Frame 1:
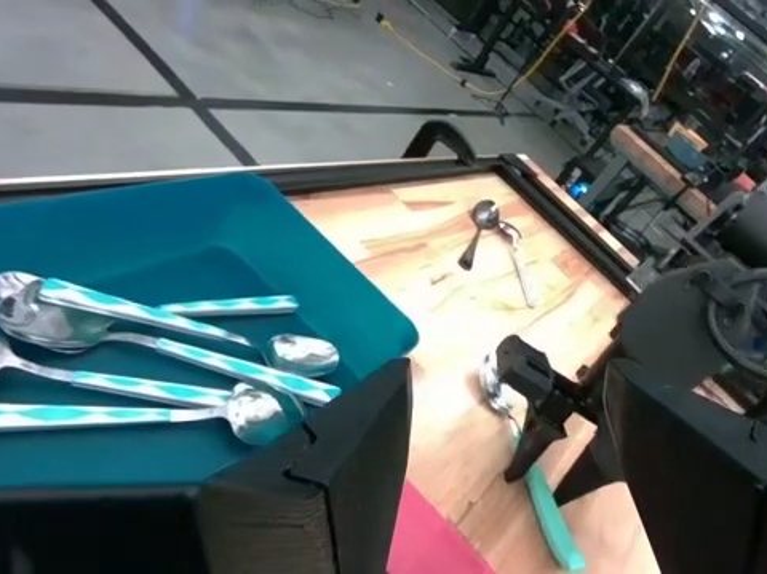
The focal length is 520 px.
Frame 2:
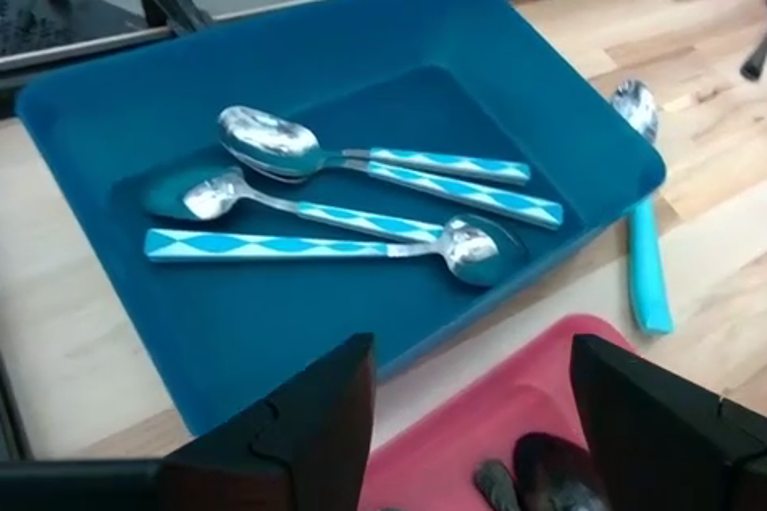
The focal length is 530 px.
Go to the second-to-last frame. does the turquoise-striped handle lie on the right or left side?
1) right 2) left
2) left
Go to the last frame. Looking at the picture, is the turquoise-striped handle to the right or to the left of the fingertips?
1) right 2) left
1) right
